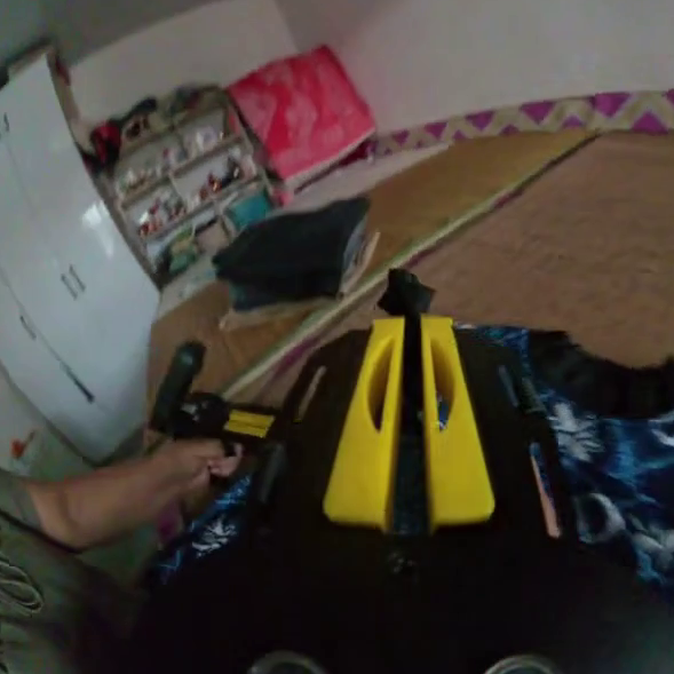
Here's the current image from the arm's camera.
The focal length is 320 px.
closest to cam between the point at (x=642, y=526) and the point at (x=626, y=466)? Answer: the point at (x=642, y=526)
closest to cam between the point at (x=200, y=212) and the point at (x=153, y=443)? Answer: the point at (x=153, y=443)
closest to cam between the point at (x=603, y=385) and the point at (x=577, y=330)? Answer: the point at (x=603, y=385)
